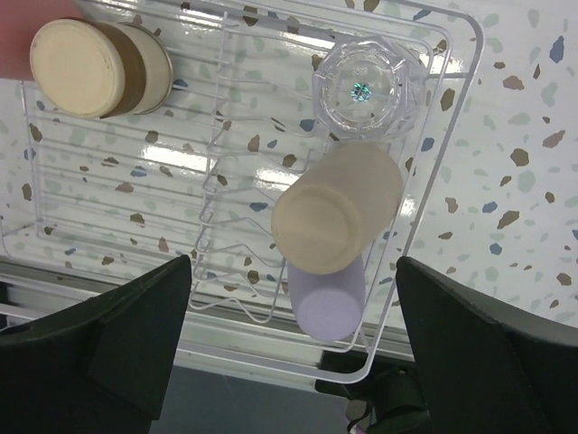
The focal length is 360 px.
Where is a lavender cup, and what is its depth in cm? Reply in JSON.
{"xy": [328, 302], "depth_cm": 27.7}
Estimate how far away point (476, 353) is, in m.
0.083
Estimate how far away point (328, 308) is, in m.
0.279
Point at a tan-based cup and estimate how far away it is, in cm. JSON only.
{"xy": [99, 70], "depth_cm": 24.3}
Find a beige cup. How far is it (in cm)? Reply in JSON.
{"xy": [344, 201], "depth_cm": 20.8}
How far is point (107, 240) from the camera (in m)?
0.416
